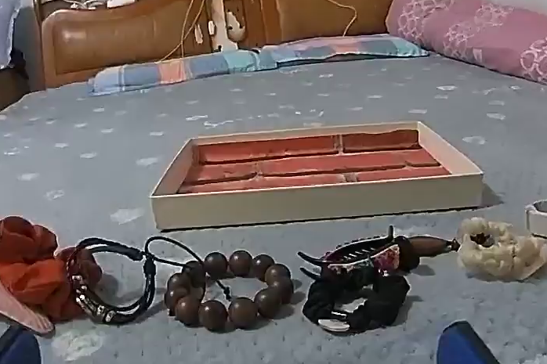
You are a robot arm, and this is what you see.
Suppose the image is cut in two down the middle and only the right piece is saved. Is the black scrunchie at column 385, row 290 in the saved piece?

yes

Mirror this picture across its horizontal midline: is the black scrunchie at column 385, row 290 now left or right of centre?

right

